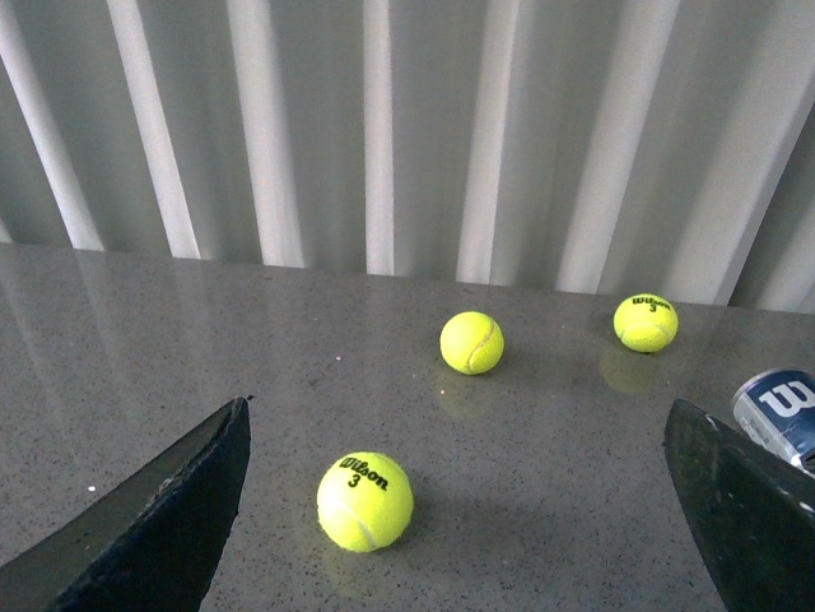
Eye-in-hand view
[request] Turn this picture through a full turn: is the can at (773,404) then on the left or right of it?
[reply] right
[request] Which way, right or left, would the tennis ball at (363,494) travel in the picture if someone kicked it straight at the can at (773,404)?
[reply] right
